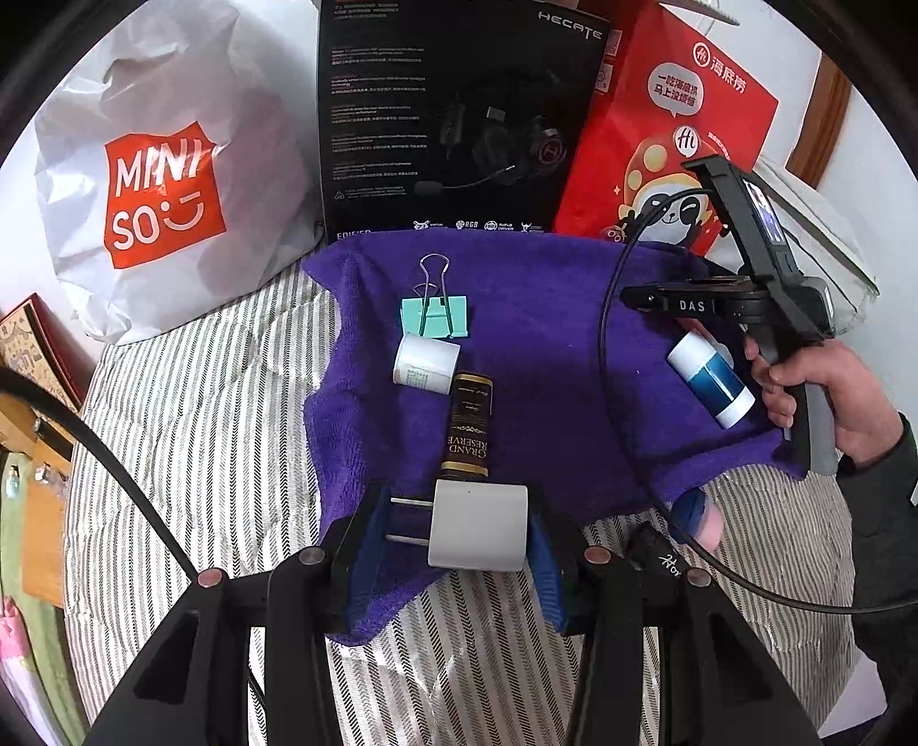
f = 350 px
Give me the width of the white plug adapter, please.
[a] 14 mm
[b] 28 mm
[b]
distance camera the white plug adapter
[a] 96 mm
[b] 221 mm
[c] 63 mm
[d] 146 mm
[a]
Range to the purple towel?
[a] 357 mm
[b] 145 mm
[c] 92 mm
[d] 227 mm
[d]
